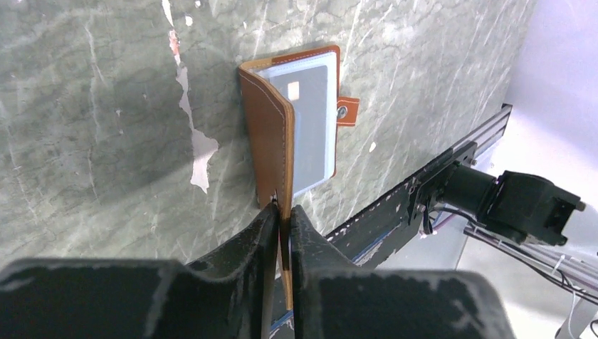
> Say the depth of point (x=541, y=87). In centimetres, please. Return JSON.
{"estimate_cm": 57.7}
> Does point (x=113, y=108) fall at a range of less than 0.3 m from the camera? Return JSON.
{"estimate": true}
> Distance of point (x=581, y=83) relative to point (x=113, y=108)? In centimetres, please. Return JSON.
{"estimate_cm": 71.1}
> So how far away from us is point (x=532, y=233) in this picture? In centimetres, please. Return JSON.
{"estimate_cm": 36.3}
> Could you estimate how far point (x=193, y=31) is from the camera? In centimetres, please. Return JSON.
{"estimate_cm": 14.4}
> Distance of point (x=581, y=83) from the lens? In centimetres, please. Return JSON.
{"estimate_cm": 53.5}
